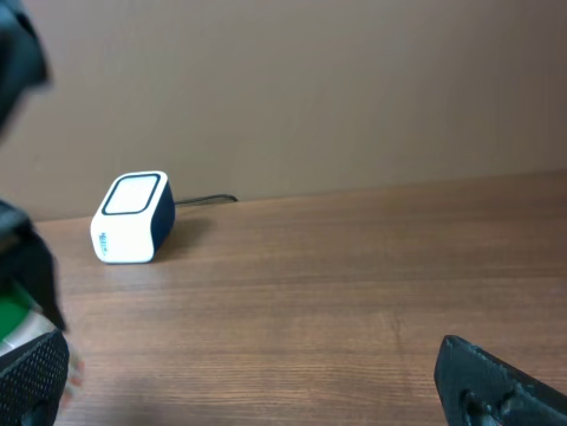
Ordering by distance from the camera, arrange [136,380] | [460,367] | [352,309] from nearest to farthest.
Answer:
1. [460,367]
2. [136,380]
3. [352,309]

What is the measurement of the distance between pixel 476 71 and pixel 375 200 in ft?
0.721

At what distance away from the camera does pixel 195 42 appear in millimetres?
531

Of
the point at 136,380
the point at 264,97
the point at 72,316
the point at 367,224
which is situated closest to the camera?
the point at 136,380

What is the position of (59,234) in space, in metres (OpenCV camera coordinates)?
(-0.377, 0.037, 0.614)

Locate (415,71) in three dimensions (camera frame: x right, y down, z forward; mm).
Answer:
(180, -195, 542)

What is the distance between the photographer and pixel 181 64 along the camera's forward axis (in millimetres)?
545

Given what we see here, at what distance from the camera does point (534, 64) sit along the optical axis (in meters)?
0.535

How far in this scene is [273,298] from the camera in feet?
1.335

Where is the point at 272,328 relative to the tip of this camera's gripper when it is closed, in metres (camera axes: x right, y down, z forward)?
(-0.003, 0.076, 0.274)

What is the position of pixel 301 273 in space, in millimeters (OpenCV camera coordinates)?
(20, 69, 441)

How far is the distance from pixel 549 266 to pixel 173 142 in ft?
1.686

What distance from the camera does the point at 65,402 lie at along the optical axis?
1.016ft

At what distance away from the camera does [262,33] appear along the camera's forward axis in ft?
1.716

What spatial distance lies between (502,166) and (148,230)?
525 millimetres

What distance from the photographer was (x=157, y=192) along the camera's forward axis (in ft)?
1.702

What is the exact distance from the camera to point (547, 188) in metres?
0.557

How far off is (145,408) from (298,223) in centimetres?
31.8

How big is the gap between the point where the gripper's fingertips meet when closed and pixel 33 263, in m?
0.166

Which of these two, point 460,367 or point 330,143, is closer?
point 460,367

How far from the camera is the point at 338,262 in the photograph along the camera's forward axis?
0.455 meters

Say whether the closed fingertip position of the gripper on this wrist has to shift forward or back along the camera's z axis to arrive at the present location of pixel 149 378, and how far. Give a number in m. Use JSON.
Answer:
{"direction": "forward", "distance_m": 0.232}

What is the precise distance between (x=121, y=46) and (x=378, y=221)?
1.451 feet

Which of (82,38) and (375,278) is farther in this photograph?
(82,38)

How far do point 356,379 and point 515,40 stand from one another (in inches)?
18.98

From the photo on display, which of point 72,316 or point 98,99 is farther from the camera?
point 98,99

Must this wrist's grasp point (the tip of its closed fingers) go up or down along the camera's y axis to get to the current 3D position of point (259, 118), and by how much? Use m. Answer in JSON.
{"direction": "up", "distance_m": 0.177}
